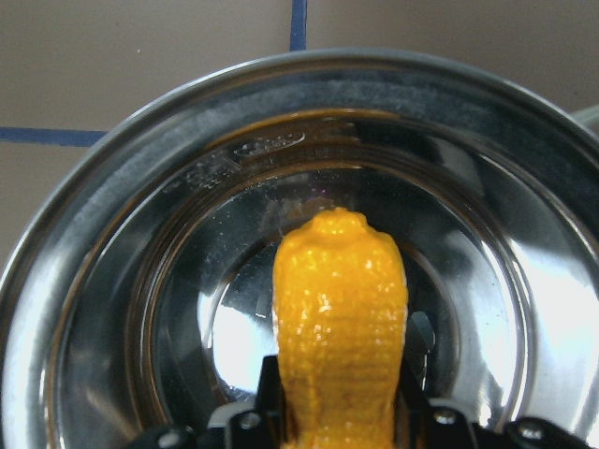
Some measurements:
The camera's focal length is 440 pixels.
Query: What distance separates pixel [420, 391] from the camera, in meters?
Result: The depth is 0.129 meters.
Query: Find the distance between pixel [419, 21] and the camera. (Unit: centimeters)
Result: Depth: 26.1 centimeters.
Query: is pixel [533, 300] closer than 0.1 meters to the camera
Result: no
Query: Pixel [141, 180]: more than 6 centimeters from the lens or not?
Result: yes
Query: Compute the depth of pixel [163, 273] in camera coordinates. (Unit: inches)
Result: About 8.3 inches from the camera.
